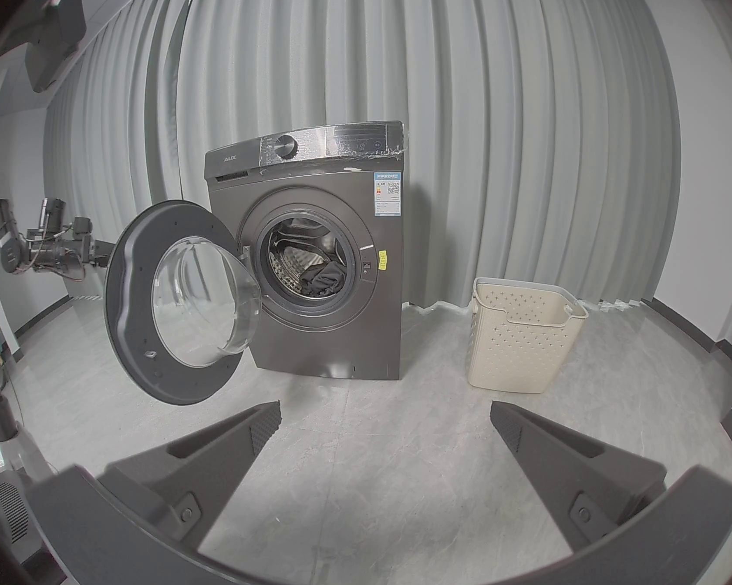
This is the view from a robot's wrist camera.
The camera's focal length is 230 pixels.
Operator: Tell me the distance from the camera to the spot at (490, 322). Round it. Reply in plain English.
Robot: It's roughly 64 cm from the lens.
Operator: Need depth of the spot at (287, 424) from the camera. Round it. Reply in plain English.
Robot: That's 68 cm.
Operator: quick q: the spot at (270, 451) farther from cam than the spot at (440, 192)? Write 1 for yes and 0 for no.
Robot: 0
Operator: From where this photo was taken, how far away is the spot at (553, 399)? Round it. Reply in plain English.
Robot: About 64 cm.
